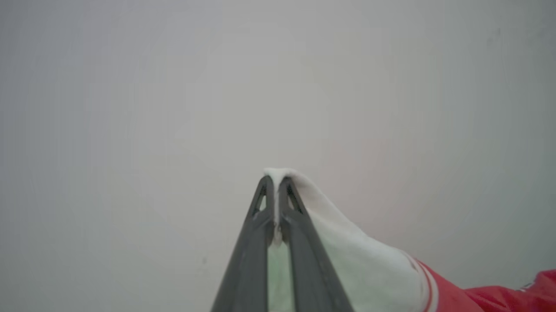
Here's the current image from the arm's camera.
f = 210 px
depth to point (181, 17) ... 32 cm
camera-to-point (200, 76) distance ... 33 cm
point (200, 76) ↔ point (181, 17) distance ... 9 cm
